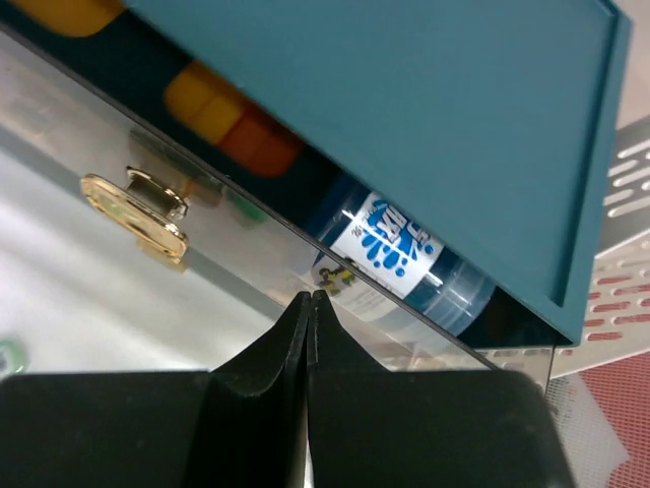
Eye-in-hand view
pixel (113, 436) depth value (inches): 1.2
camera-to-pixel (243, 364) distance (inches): 3.2
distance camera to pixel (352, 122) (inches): 5.4
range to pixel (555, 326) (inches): 6.0
